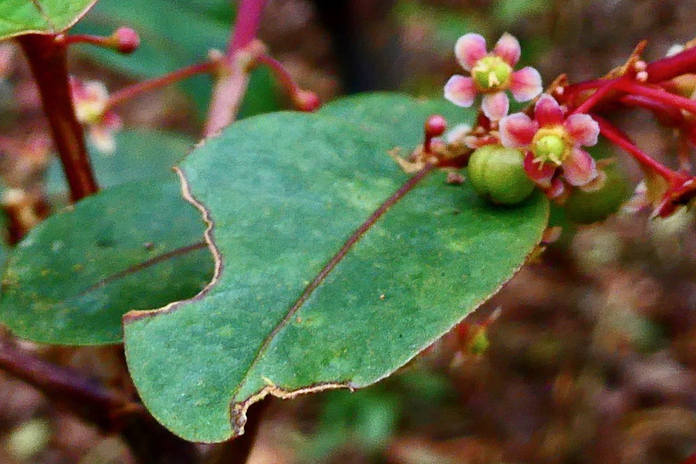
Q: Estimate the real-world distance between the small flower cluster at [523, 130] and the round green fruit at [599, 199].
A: 1.3 cm
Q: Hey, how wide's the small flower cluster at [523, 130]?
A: 1.1 cm
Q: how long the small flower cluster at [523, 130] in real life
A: 2.1 cm
